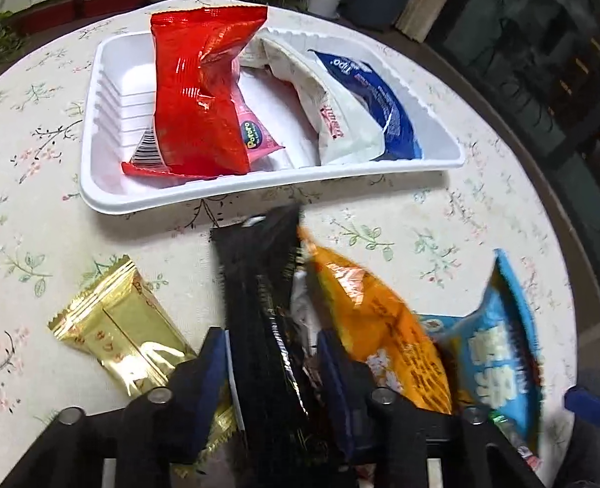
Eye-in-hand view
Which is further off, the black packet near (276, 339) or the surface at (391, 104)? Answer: That would be the surface at (391, 104).
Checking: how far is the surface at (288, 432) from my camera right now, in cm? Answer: It's roughly 9.2 cm from the lens.
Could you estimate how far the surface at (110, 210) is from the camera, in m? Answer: 0.119 m or so.
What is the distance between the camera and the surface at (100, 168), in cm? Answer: Close to 13.2 cm.
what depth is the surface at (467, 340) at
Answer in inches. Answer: Its depth is about 3.8 in.
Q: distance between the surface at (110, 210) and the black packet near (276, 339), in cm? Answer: About 9.2 cm apart.
